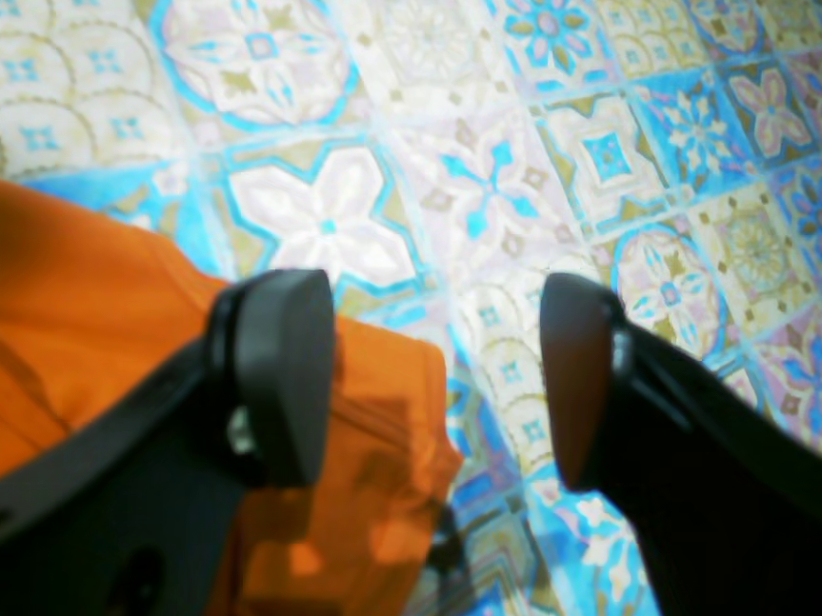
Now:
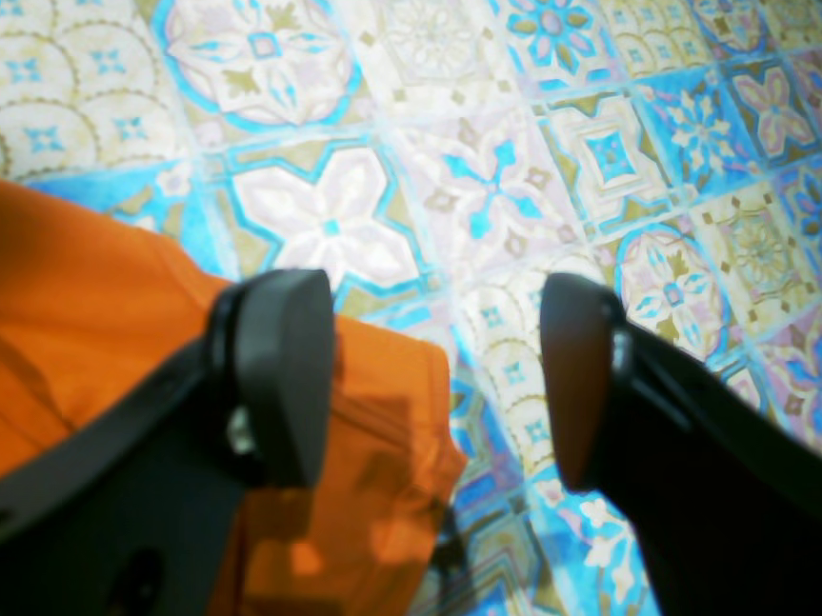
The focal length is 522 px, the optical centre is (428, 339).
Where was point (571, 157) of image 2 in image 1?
[568, 157]
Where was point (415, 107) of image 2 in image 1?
[412, 107]
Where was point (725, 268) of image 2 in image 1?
[722, 267]
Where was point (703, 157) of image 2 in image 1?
[700, 158]
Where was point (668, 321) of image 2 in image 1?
[665, 320]
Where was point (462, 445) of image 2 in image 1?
[459, 444]
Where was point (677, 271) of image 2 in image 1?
[674, 271]
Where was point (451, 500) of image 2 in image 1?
[447, 499]
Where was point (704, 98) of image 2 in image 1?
[700, 99]
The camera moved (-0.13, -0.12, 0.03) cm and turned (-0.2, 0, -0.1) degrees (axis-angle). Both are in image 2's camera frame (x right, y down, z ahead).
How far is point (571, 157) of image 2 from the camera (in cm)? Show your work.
In image 1: (568, 157)
Lens distortion: small
Corrected for the turn = (568, 157) rotated by (0.2, 0, 0.1) degrees = (568, 155)
Disparity in x = 568 − 571 = -3 px, too small to triangulate
Estimated depth ≈ 29.6 cm
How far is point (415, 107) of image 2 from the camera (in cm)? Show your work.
In image 1: (412, 107)
Lens distortion: small
Corrected for the turn = (412, 107) rotated by (0.2, 0, 0.1) degrees = (412, 105)
Disparity in x = 412 − 415 = -3 px, too small to triangulate
Estimated depth ≈ 26.0 cm
